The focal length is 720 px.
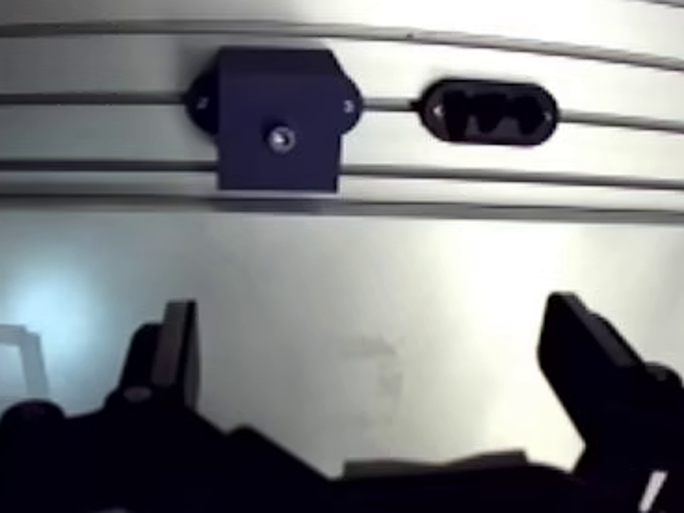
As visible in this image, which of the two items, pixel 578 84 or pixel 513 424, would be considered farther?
pixel 513 424

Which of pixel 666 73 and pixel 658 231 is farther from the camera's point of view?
pixel 658 231

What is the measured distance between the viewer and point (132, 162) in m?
0.488

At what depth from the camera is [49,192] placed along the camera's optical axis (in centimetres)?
48.7

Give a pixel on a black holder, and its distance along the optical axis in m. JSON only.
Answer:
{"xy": [489, 110], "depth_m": 0.470}

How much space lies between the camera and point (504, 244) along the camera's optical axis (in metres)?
0.542

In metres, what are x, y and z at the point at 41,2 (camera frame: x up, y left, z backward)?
(0.169, 0.195, -0.420)

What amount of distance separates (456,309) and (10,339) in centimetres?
36.0

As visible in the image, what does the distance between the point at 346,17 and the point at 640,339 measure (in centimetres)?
38.6

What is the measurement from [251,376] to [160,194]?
0.171m

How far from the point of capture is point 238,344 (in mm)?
558

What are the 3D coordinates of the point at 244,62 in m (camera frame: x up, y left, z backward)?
(0.118, 0.058, -0.418)

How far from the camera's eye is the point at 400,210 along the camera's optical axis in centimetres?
52.3

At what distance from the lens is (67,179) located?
48.5 cm

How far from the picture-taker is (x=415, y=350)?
579 mm

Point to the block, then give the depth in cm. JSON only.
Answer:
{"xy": [277, 118], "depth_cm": 41.3}

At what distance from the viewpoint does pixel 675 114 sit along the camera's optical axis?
1.698 feet

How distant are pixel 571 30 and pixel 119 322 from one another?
403 mm

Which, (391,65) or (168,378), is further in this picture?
(391,65)
